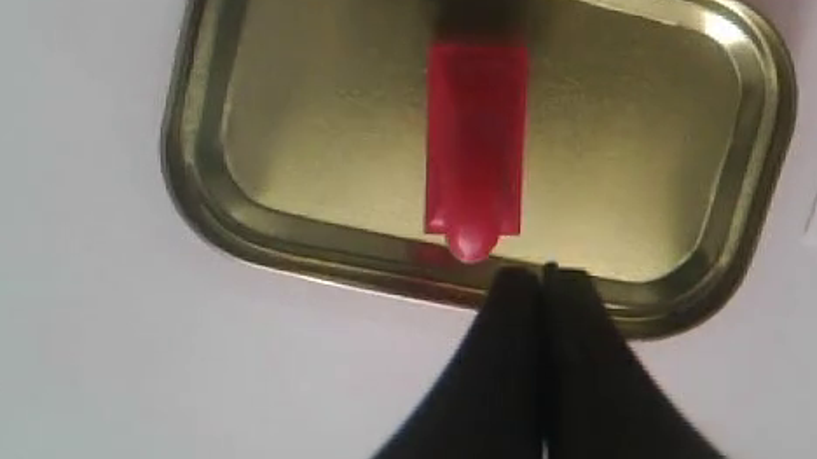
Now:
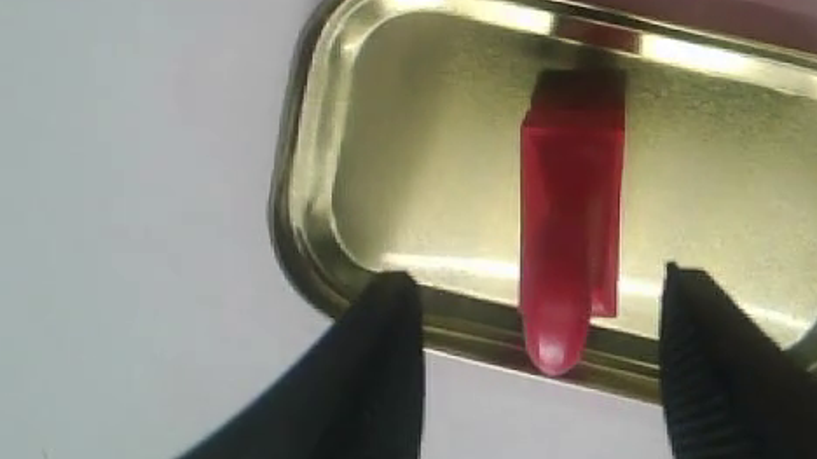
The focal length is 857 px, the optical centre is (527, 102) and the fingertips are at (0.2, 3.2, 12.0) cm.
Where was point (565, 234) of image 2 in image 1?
[472, 159]
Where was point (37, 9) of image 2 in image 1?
out of view
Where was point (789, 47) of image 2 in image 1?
out of view
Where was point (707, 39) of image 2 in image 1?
out of view
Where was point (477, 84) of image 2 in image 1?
[380, 15]
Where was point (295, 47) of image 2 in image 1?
out of view
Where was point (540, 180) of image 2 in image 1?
[448, 108]
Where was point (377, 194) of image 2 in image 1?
[274, 127]
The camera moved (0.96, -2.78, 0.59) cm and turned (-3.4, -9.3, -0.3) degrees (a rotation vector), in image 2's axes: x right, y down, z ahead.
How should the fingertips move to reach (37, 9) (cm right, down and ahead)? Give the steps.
Same point in image 1: out of view, so can't triangulate
Estimated depth ~ 20.2 cm
Right of the camera = (x - centre x) * depth / focal length = (37 - 527) * 20.2 / 857 = -11.5 cm
Down from the camera = (y - centre y) * depth / focal length = (9 - 102) * 20.2 / 857 = -2.2 cm
Offset = (right, down, depth) - fingertips = (-11.5, -2.2, 20.2) - (0.2, 3.2, 12.0) = (-11.7, -5.4, 8.2) cm
Between the fingers? no
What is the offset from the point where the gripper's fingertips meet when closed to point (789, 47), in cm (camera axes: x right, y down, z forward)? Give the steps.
Same point in image 1: out of view, so can't triangulate
Estimated depth ~ 18.2 cm
Right of the camera = (x - centre x) * depth / focal length = (789 - 527) * 18.2 / 857 = 5.6 cm
Down from the camera = (y - centre y) * depth / focal length = (47 - 102) * 18.2 / 857 = -1.2 cm
Offset = (right, down, depth) - fingertips = (5.6, -1.2, 18.2) - (0.2, 3.2, 12.0) = (5.4, -4.4, 6.2) cm
Between the fingers? no
